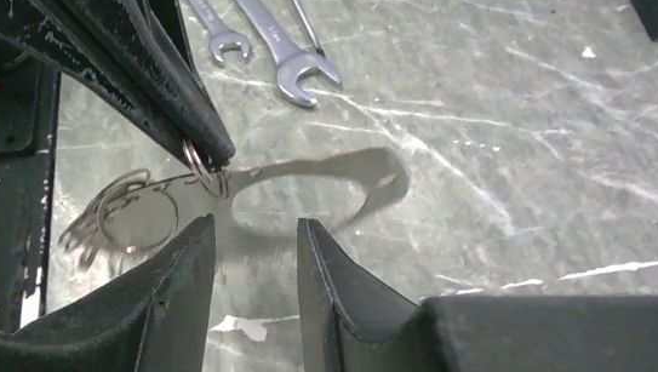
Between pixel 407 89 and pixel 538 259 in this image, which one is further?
pixel 407 89

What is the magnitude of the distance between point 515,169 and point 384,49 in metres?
0.141

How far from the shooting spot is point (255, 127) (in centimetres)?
39.0

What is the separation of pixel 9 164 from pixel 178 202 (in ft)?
0.416

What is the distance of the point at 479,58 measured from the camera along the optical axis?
44.3 cm

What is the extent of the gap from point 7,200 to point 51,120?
69 millimetres

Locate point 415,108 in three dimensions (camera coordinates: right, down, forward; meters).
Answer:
(0.065, -0.060, 0.413)

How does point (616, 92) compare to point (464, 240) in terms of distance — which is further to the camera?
point (616, 92)

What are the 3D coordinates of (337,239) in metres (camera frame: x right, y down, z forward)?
(0.005, 0.035, 0.357)

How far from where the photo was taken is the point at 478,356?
3.3 cm

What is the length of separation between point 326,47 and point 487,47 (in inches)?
5.32

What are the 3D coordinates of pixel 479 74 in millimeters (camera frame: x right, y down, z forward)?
(120, -90, 435)

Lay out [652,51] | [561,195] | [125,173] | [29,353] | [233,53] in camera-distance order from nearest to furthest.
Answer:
[29,353]
[125,173]
[561,195]
[233,53]
[652,51]

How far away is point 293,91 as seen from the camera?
1.308 ft

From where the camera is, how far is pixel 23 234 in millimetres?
331

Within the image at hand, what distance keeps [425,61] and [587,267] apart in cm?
19.3

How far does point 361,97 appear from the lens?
0.412 metres

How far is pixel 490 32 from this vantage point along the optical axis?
1.503 feet

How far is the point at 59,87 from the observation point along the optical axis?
0.388 meters

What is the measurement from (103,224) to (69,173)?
50mm

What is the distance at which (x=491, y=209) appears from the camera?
38.0 cm

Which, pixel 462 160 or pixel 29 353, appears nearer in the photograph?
pixel 29 353

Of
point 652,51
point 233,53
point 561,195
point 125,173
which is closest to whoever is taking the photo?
point 125,173
